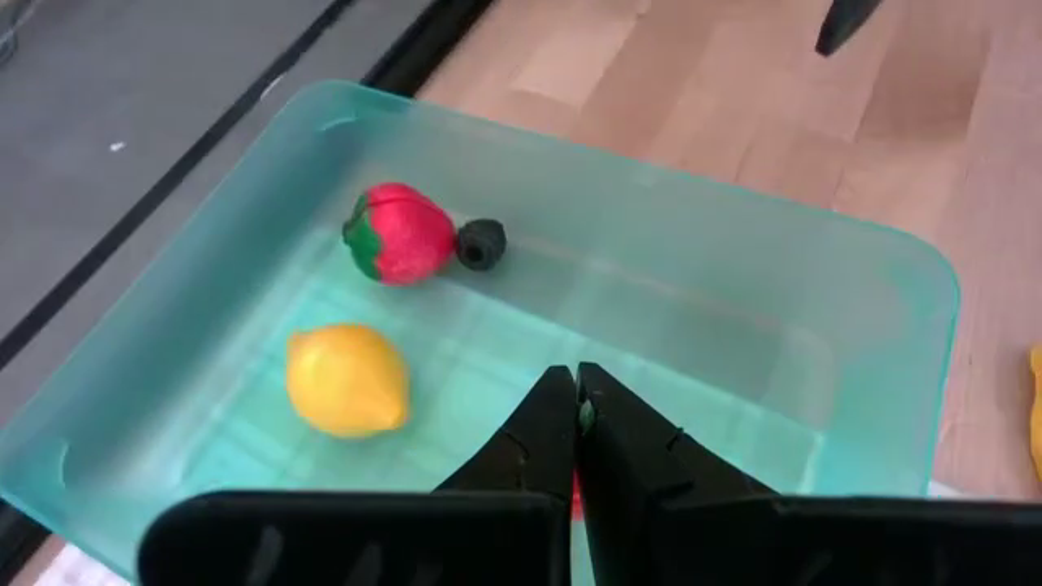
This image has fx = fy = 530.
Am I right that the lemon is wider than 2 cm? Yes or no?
Yes
